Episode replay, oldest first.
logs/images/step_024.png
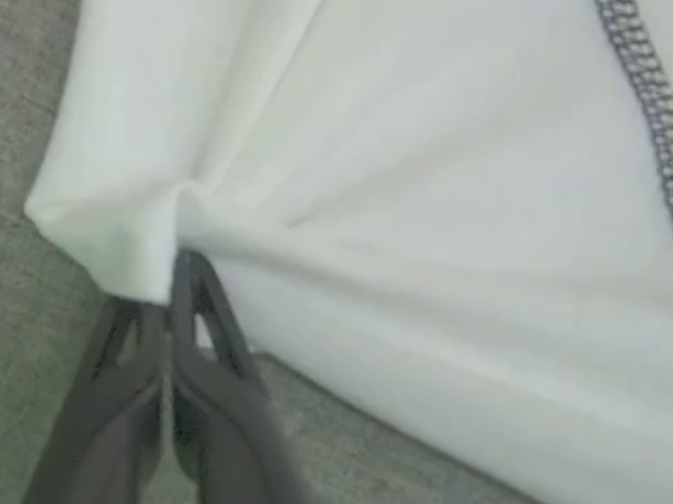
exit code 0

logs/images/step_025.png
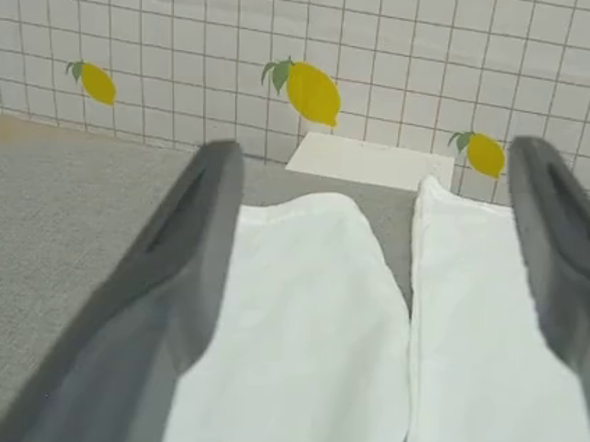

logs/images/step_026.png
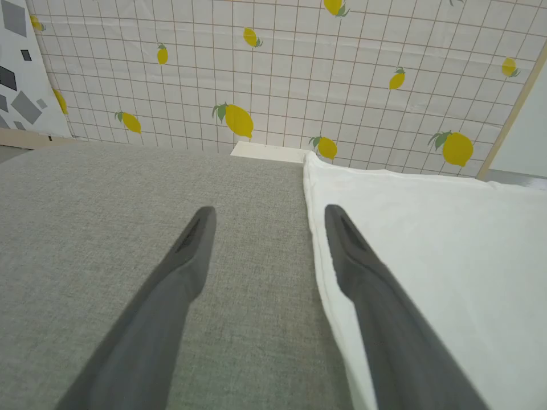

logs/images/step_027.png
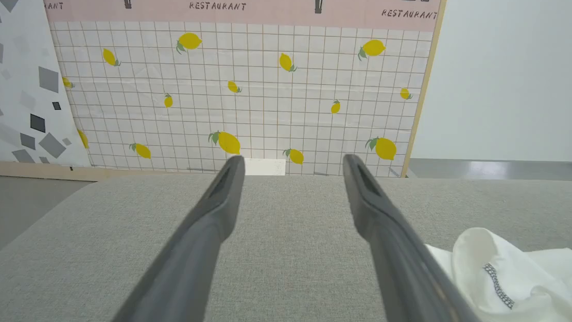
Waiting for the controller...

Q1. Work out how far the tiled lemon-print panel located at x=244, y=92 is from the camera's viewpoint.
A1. 88.4 centimeters

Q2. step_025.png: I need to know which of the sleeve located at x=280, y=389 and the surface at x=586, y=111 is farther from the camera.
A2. the surface at x=586, y=111

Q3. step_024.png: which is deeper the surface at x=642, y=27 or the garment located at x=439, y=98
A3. the surface at x=642, y=27

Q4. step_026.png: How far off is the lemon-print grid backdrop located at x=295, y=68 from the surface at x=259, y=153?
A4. 23.6 centimeters

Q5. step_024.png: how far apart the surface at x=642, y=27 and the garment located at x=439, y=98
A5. 4.9 centimeters

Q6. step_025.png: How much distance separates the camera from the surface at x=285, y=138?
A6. 104.5 centimeters

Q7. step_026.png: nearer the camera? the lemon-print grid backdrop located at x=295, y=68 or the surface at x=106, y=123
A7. the lemon-print grid backdrop located at x=295, y=68

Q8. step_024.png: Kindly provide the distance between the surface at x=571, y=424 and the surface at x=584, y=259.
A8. 3.0 centimeters

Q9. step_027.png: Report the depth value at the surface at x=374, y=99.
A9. 88.5 centimeters

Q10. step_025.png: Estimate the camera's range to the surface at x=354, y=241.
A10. 38.5 centimeters

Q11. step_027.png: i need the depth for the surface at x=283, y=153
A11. 99.1 centimeters

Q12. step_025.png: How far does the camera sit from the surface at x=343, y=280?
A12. 35.7 centimeters

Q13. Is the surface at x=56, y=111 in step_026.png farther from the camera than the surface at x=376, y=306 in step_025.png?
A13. yes

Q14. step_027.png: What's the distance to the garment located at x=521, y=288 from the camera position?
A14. 22.3 centimeters

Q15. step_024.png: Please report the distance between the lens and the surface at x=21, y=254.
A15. 10.5 centimeters

